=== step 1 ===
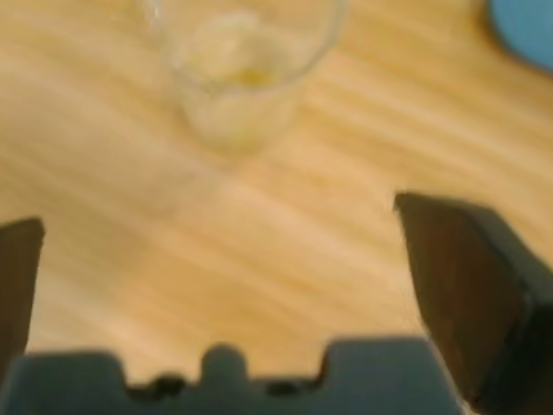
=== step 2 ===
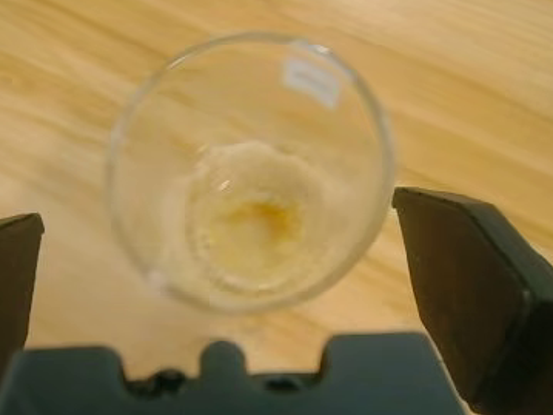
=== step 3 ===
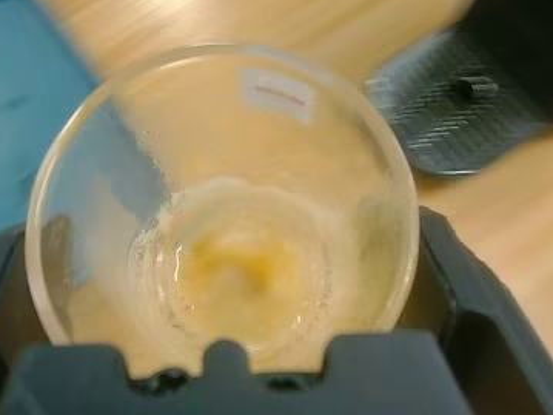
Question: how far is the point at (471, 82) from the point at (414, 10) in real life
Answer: 3.1 in

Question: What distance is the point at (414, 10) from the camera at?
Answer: 13.0 in

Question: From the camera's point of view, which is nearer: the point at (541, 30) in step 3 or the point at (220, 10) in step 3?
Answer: the point at (541, 30) in step 3

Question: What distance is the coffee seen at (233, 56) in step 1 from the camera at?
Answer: 10.3 in

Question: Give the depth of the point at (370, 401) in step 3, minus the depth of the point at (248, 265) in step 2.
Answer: -5.4 in

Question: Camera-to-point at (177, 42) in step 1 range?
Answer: 10.2 in

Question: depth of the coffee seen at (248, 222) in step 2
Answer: 7.5 in

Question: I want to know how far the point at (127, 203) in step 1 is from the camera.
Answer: 9.7 in

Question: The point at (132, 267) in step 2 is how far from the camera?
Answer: 7.6 in

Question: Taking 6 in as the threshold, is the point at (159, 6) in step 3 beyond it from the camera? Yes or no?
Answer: yes

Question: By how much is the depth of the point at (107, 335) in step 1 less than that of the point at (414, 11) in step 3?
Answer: 3.9 in

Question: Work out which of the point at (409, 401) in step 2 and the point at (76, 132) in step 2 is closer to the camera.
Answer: the point at (409, 401) in step 2

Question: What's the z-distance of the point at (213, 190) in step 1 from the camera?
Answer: 9.8 in

